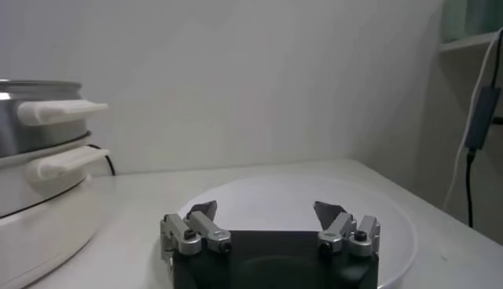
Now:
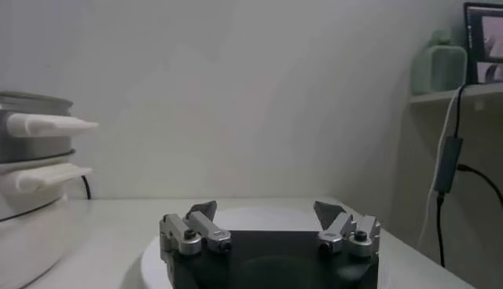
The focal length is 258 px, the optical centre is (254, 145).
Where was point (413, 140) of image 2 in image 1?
[441, 93]
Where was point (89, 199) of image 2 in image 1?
[113, 175]
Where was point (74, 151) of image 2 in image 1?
[90, 133]
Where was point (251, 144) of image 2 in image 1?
[267, 110]
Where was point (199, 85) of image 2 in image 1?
[208, 52]
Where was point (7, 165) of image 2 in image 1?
[26, 154]
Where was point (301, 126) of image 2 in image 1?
[318, 88]
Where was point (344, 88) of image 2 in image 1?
[364, 42]
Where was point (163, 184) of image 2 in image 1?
[183, 157]
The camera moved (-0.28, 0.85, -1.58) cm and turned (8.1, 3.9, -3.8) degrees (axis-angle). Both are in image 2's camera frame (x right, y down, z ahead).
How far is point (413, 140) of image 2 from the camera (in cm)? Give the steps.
Same point in image 1: (441, 93)
Lens distortion: small
Without the rotation = (441, 93) rotated by (-8.1, -3.9, 3.8) degrees = (415, 143)
Parallax in y = 143 - 140 = 3 px, too small to triangulate
Depth ~ 77.1 cm
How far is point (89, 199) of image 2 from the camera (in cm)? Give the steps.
Same point in image 1: (113, 175)
Lens distortion: small
Without the rotation = (113, 175) rotated by (-8.1, -3.9, 3.8) degrees = (82, 204)
Parallax in x = 82 - 89 = -7 px, too small to triangulate
Depth ~ 64.9 cm
